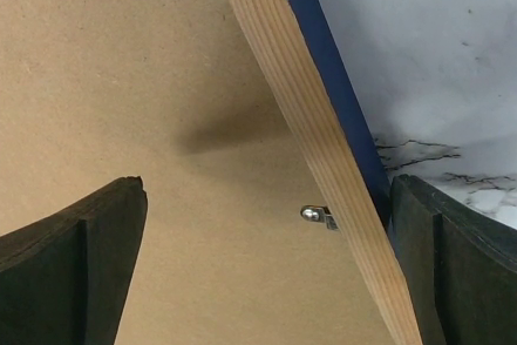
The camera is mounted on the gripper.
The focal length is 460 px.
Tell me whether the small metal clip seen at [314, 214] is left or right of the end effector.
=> right
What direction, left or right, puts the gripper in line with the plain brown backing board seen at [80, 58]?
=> left
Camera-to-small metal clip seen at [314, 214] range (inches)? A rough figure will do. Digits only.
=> 7
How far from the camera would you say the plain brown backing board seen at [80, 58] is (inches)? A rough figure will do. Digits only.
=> 6
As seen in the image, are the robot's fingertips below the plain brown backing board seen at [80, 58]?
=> yes
